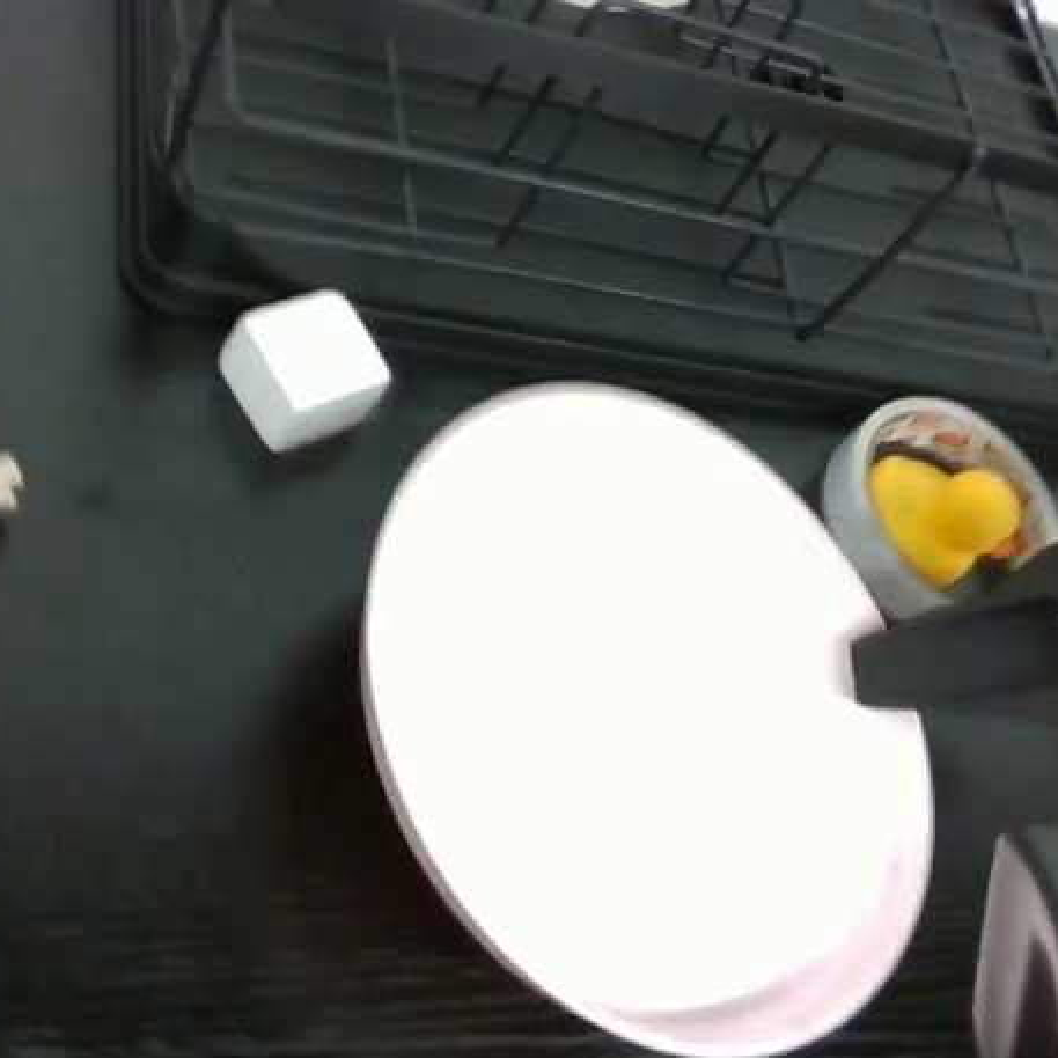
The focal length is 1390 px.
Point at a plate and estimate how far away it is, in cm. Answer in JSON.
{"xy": [635, 721], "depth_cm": 39.4}
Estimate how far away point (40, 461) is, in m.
0.389
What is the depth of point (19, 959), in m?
0.326
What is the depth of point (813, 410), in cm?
52.8
